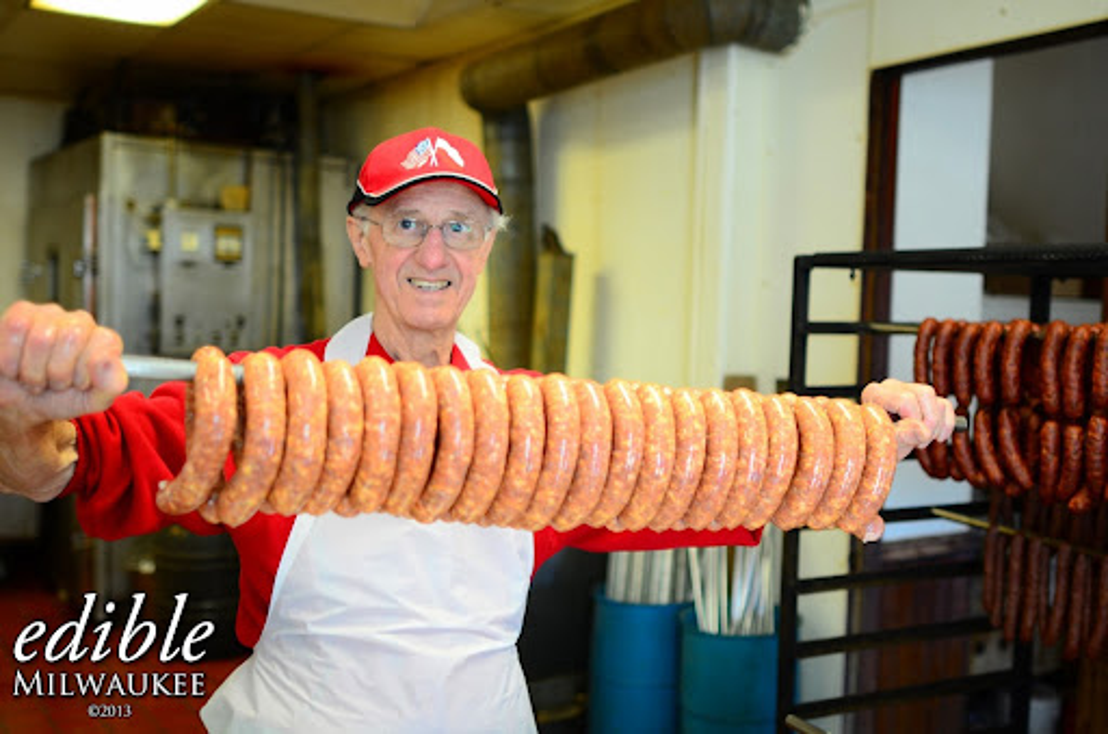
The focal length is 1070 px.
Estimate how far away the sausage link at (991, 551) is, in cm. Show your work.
Edge pixels: (996, 492), (993, 627)
True span ≈ 39.5 cm
Apparent span = √((996 − 993)² + (627 − 492)²) = 135 px
Distance = focal length × true span / apparent span = 1070 × 39.5 / 135 = 313.1 cm
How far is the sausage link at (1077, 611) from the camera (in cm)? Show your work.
Edge pixels: (1085, 553), (1074, 658)
True span ≈ 28.5 cm
Apparent span = √((1085 − 1074)² + (658 − 553)²) = 106 px
Distance = focal length × true span / apparent span = 1070 × 28.5 / 106 = 287.7 cm
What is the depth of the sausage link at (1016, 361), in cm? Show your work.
Edge pixels: (1019, 319), (1005, 405)
True span ≈ 21.6 cm
Apparent span = √((1019 − 1005)² + (405 − 319)²) = 87 px
Distance = focal length × true span / apparent span = 1070 × 21.6 / 87 = 265.7 cm
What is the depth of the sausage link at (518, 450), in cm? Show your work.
Edge pixels: (527, 375), (510, 527)
True span ≈ 20.7 cm
Apparent span = √((527 − 510)² + (527 − 375)²) = 153 px
Distance = focal length × true span / apparent span = 1070 × 20.7 / 153 = 144.8 cm
